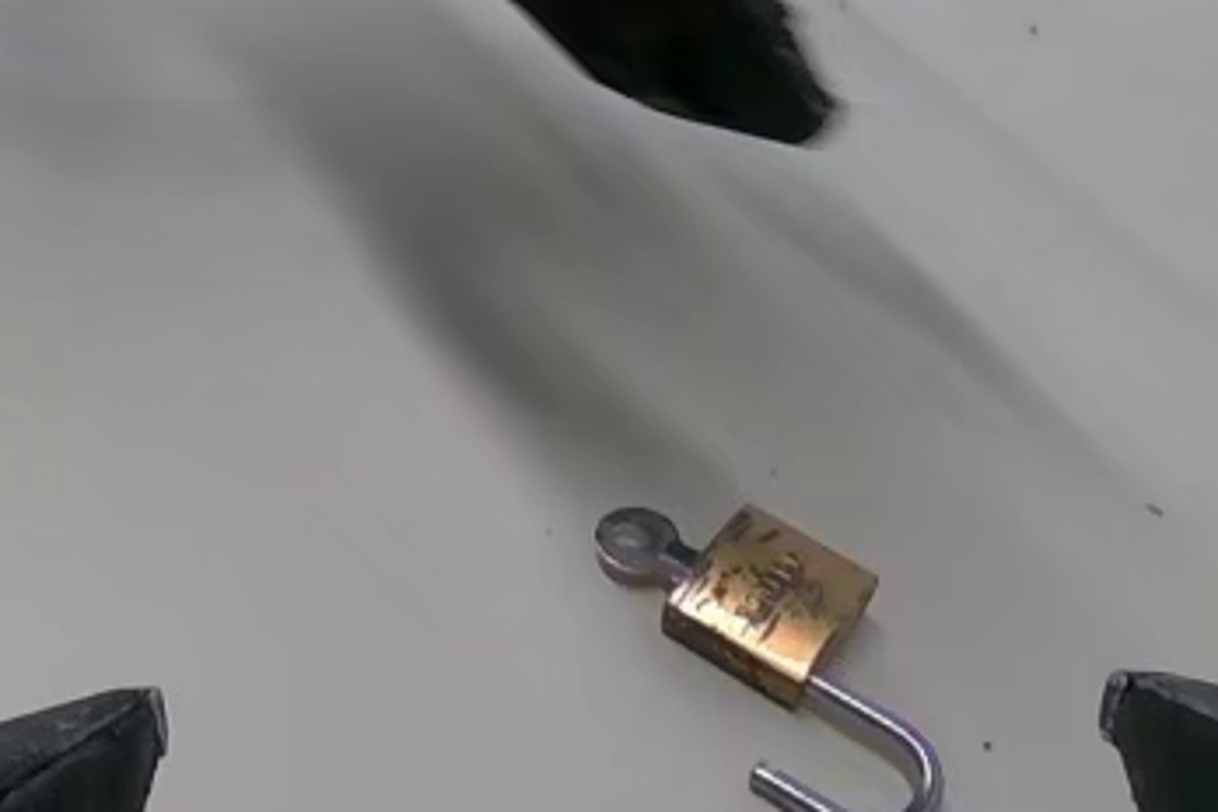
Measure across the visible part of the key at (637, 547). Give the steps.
True span ≈ 1.5 cm
Edge pixels: (596, 547), (691, 547)
Span in pixels = 691 - 596 = 95 px
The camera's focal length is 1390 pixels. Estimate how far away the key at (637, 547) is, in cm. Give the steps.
Distance from the camera = focal length * true span / span in pixels = 1390 * 1.5 / 95 = 21.9 cm
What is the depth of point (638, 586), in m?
0.208
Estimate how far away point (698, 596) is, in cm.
20.1
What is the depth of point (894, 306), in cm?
25.5
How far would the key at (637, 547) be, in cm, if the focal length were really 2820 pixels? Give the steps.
Distance from the camera = focal length * true span / span in pixels = 2820 * 1.5 / 95 = 44.5 cm
